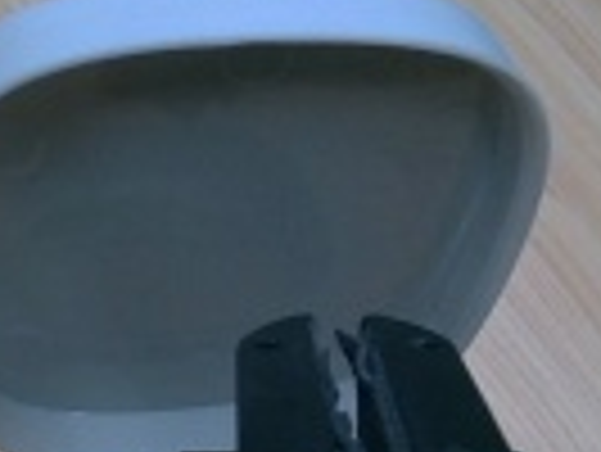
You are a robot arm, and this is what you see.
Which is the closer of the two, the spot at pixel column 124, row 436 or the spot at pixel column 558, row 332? The spot at pixel column 124, row 436.
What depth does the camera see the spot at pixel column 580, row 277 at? About 33.9 cm.
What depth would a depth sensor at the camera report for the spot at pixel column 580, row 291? About 33.5 cm.
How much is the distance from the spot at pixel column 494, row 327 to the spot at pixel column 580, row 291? About 3.8 cm.
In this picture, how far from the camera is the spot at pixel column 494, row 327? About 31.8 cm.
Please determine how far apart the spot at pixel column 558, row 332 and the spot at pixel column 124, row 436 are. About 20.0 cm.
